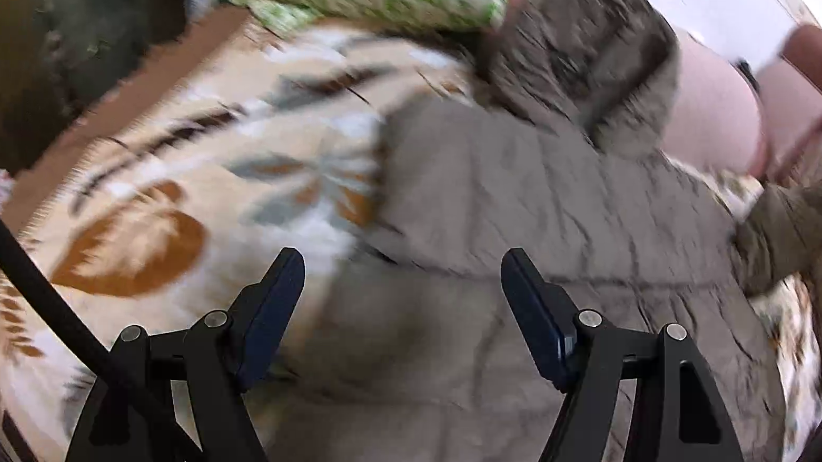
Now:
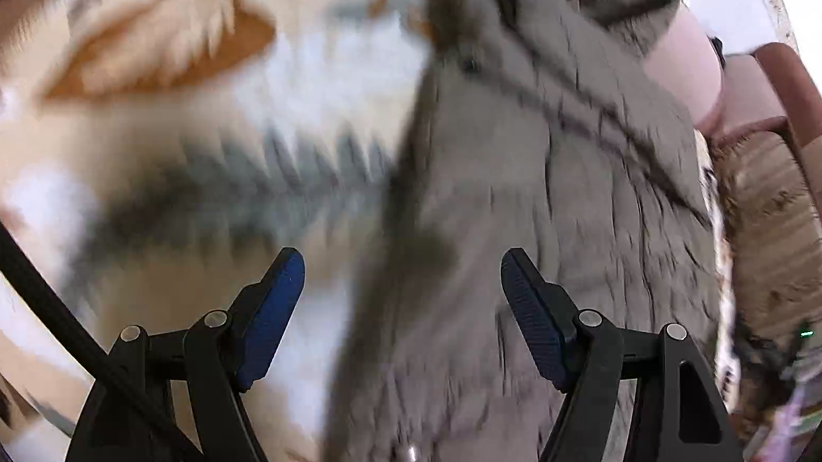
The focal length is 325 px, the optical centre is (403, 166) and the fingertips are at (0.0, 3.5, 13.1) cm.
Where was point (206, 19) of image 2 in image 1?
[154, 229]
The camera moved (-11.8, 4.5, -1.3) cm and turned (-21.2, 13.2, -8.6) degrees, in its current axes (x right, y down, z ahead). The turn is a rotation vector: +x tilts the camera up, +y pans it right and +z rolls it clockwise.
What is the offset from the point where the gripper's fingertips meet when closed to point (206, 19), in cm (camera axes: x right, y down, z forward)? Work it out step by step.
Same point in image 1: (154, 229)
Lens distortion: too large to triangulate
Depth ≈ 16.5 cm
Right of the camera ≈ -12.7 cm
Down from the camera ≈ -9.5 cm
From the fingertips = (right, down, depth) − fingertips = (-12.7, -9.5, 16.5) − (0.0, 3.5, 13.1) = (-12.7, -13.0, 3.4) cm
Is that point where the fingertips would close? no
